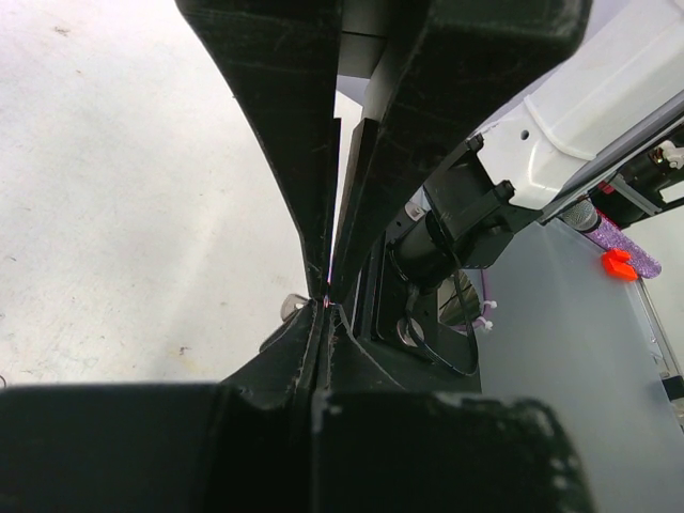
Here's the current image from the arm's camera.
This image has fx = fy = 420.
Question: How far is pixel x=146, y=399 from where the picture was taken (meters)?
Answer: Pixel x=146, y=399 sits about 0.033 m away.

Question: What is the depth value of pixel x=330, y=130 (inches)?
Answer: 3.4 in.

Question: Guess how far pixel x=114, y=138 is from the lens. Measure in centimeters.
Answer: About 33.7 cm from the camera.

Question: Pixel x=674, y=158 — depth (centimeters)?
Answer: I'd estimate 105.8 cm.

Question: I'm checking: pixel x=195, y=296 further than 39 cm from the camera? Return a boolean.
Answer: False

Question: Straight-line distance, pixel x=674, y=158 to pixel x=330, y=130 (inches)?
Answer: I'd say 51.8 in.

